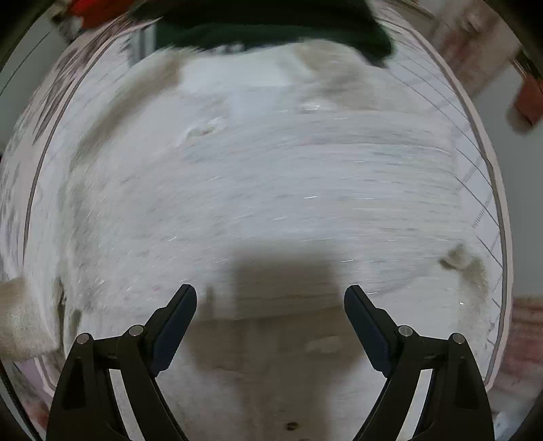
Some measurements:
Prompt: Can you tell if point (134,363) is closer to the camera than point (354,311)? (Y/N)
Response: Y

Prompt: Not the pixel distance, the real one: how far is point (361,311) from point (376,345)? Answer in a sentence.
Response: The vector from point (361,311) to point (376,345) has a length of 0.019 m.

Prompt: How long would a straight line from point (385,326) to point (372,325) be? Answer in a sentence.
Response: The real-world distance between point (385,326) and point (372,325) is approximately 0.005 m.

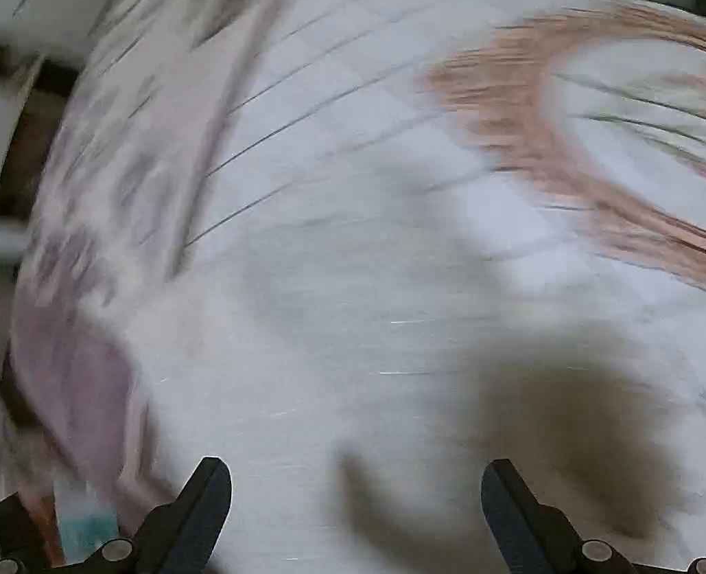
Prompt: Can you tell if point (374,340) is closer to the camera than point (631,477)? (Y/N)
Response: N

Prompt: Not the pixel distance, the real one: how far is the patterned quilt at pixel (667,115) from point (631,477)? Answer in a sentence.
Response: The vector from the patterned quilt at pixel (667,115) to point (631,477) has a length of 0.130 m.

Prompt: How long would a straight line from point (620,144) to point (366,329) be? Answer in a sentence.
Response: The real-world distance between point (620,144) and point (366,329) is approximately 0.123 m.

